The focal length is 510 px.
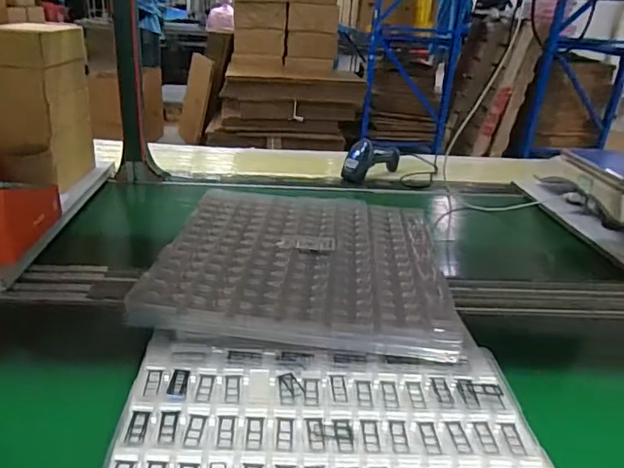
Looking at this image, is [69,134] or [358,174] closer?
[69,134]

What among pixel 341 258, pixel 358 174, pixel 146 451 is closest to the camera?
pixel 146 451

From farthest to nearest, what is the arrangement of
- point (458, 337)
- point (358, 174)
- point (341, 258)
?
point (358, 174) > point (341, 258) > point (458, 337)

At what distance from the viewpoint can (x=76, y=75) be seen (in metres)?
1.011

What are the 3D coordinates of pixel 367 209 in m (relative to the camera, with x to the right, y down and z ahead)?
(0.099, -0.043, 0.920)

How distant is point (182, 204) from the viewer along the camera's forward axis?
47.18 inches

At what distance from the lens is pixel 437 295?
64.8cm

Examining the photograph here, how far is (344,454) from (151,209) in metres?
0.863

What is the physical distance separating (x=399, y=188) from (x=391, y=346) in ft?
2.428

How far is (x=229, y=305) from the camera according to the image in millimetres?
608

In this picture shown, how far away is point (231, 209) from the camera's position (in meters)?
0.872

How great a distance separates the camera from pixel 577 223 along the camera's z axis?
1.135 m

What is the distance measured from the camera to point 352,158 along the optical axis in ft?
4.165

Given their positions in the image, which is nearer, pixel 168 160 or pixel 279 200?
pixel 279 200

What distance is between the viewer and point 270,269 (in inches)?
27.16

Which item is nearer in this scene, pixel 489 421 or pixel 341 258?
pixel 489 421

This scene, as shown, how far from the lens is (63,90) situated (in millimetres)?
953

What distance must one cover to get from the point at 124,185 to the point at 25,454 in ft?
1.865

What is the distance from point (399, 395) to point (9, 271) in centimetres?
55.4

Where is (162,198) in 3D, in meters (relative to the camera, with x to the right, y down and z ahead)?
(-0.348, -0.082, 1.182)

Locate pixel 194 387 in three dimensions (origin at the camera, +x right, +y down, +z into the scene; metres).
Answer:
(-0.122, 0.159, 0.529)

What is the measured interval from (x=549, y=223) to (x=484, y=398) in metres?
0.740

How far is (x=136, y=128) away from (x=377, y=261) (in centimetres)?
66.0
